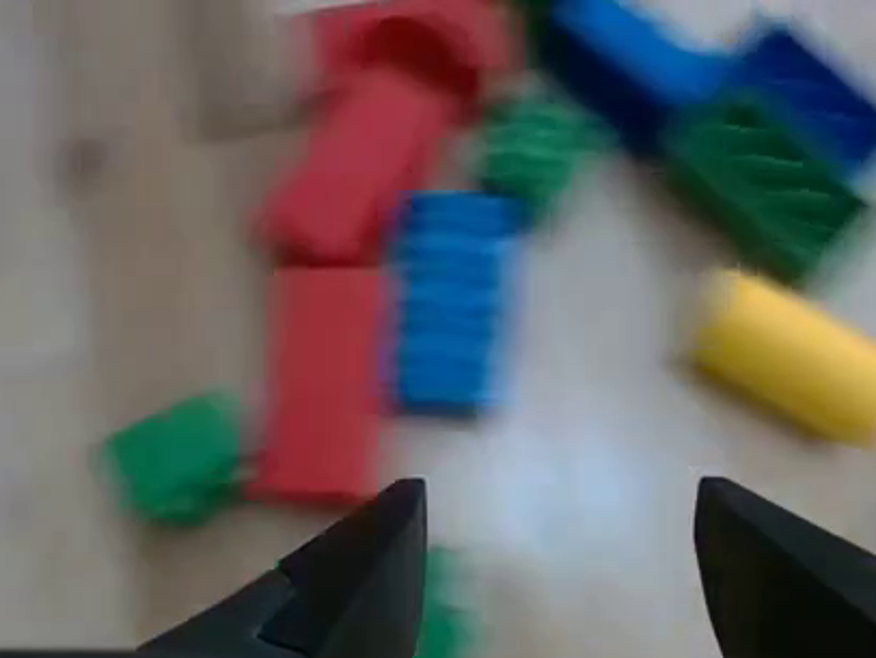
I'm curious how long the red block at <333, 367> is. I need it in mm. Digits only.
61
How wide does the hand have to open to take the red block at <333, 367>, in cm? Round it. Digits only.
3
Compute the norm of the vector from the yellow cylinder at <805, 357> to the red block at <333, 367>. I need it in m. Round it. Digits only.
0.13
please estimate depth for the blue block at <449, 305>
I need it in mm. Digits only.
195
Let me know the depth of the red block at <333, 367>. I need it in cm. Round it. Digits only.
18
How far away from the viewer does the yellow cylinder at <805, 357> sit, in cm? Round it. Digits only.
20
